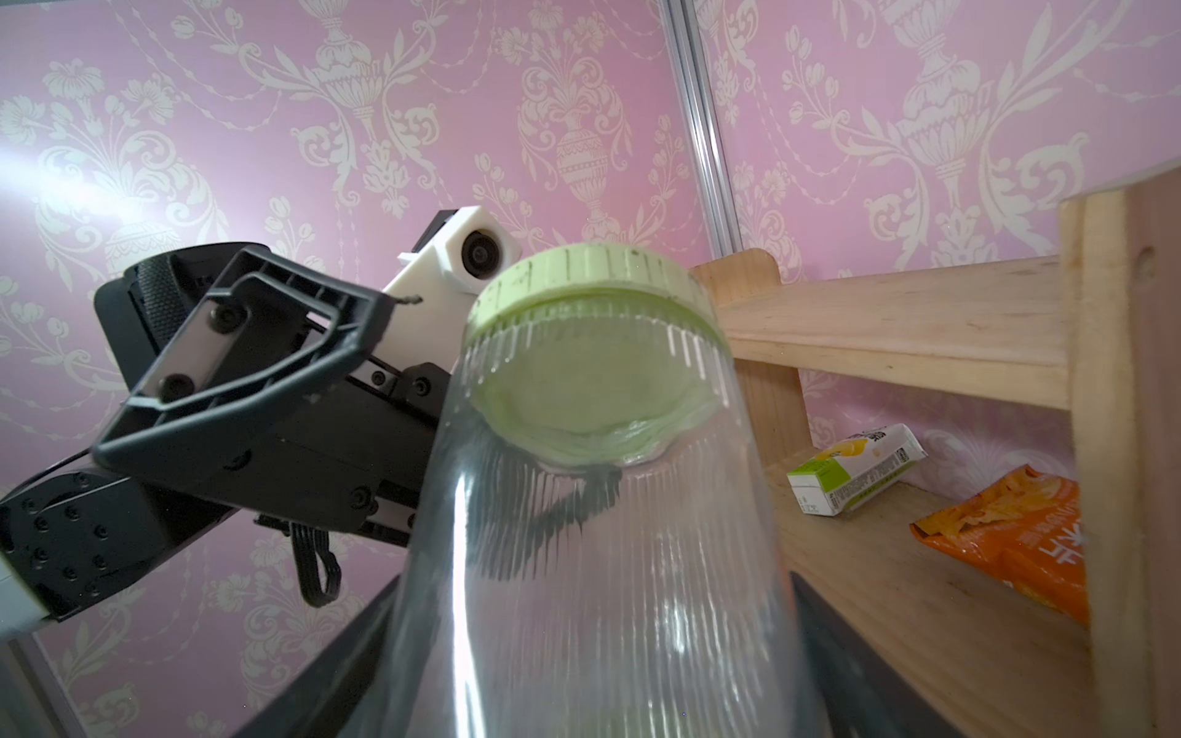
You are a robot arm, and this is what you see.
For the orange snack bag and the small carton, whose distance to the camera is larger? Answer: the small carton
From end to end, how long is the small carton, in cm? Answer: 14.8 centimeters
